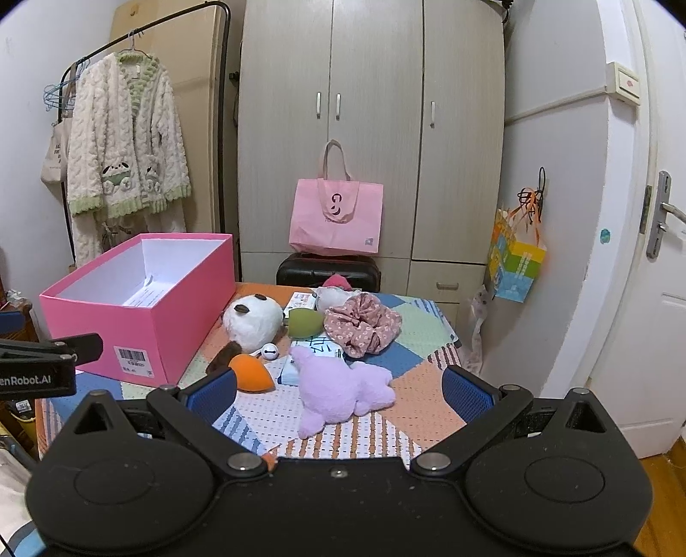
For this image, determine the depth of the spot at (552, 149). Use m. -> Around 0.731 m.
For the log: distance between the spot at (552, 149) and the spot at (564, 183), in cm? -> Around 14.4 cm.
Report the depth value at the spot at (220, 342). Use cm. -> Around 42.6 cm.
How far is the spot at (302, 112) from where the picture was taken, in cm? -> Around 104.3 cm.
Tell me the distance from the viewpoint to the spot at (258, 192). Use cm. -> Around 117.6 cm.
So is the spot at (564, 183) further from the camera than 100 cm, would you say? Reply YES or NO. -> NO.
